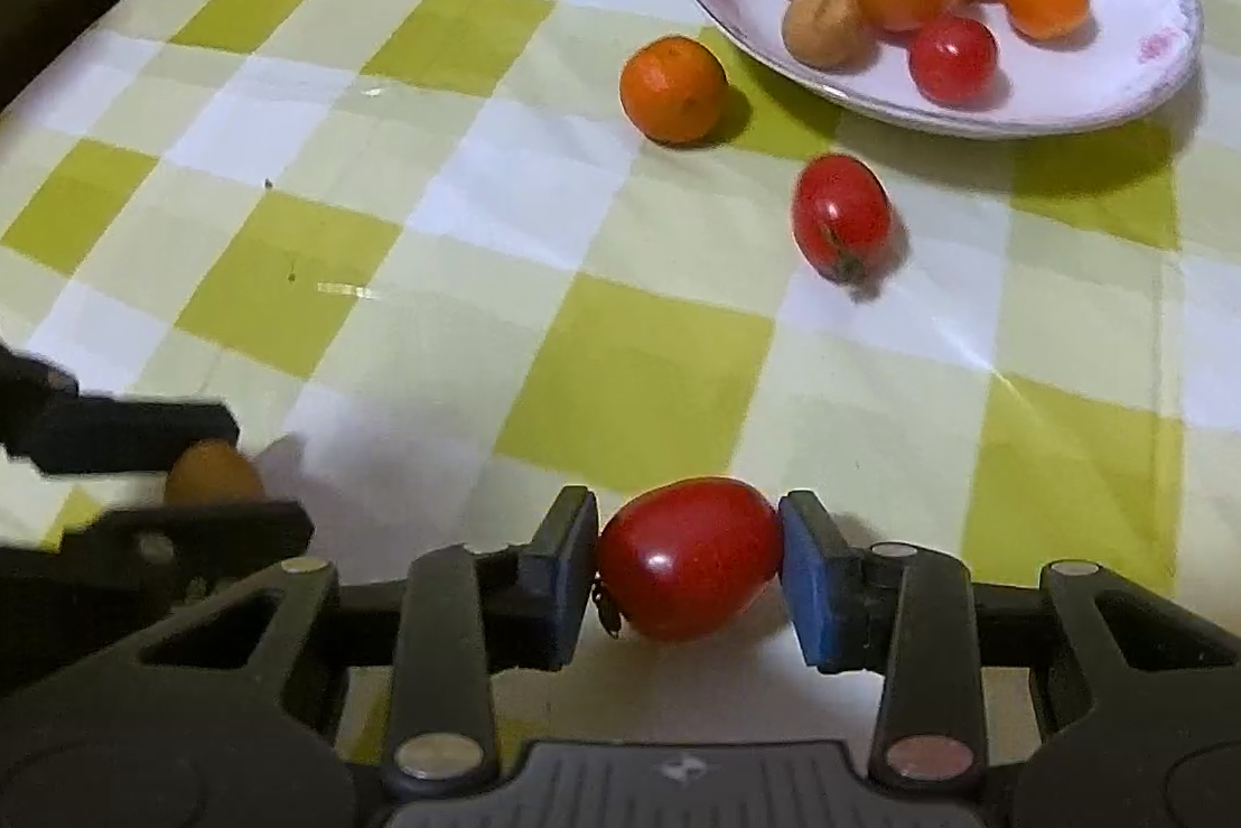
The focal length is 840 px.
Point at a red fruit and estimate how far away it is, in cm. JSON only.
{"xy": [952, 55], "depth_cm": 22.9}
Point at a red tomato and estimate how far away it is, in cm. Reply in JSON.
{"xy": [690, 551], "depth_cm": 13.0}
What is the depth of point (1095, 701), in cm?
6.1
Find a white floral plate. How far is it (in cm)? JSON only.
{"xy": [1132, 55], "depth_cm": 24.3}
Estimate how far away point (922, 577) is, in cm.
9.2
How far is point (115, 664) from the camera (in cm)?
6.0
